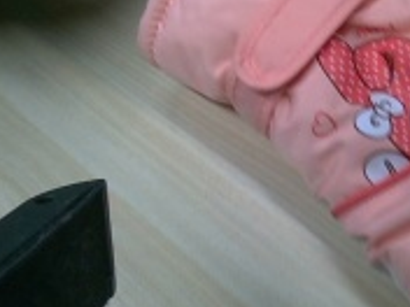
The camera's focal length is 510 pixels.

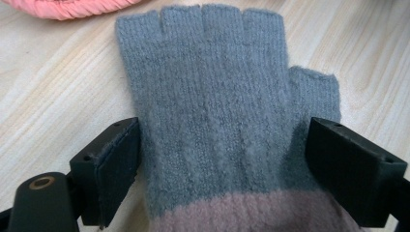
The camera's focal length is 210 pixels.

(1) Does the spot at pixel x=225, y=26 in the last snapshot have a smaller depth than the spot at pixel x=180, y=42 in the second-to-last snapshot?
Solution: Yes
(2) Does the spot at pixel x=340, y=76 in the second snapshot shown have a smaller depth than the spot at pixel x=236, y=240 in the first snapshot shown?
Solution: Yes
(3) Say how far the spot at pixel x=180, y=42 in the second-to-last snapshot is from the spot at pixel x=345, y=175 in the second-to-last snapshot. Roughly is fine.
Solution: 7 cm
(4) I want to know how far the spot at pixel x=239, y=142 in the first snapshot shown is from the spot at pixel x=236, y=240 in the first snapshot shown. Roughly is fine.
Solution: 4 cm
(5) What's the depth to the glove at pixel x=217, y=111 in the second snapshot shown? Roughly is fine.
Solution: 9 cm
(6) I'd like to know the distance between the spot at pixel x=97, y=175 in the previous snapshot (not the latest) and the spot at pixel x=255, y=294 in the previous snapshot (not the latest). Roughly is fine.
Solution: 8 cm
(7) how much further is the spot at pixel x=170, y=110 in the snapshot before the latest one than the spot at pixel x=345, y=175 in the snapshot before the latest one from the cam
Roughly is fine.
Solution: 7 cm
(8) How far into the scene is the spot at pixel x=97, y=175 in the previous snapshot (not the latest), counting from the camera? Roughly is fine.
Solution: 19 cm
